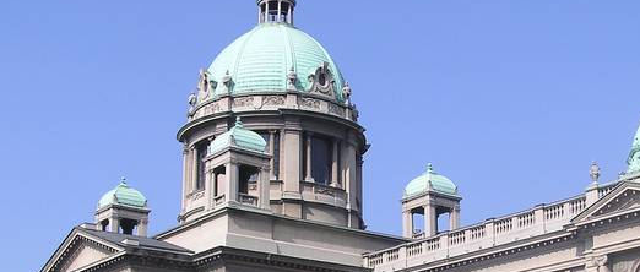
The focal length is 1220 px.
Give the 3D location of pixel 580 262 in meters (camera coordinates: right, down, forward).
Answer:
(10.60, 5.16, 49.48)

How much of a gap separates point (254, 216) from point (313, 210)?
7.75 metres

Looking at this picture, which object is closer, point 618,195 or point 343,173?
point 618,195

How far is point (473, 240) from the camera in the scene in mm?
55456

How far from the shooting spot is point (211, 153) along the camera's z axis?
62388 mm

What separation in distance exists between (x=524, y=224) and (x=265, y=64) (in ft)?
74.9

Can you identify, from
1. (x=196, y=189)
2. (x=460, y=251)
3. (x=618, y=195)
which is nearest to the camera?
(x=618, y=195)

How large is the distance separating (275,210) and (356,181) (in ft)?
23.5

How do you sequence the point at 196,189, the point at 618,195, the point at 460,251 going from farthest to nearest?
1. the point at 196,189
2. the point at 460,251
3. the point at 618,195

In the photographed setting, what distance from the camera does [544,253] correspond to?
51.4 m

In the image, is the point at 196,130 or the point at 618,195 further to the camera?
the point at 196,130

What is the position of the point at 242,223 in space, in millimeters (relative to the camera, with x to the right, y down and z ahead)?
(-3755, 4231, 59279)

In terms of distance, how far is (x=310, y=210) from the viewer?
2635 inches

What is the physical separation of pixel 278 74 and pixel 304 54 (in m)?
2.69

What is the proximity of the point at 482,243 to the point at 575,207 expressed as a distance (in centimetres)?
588

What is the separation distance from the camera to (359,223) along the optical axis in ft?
230

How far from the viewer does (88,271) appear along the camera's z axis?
6029 cm

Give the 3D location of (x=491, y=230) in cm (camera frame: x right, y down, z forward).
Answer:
(766, 426, 5462)

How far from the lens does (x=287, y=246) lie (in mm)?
60323

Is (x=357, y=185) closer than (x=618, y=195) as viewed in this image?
No

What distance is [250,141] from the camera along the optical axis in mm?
62414

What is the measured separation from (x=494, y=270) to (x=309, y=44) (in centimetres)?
2379

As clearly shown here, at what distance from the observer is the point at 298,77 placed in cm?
7010
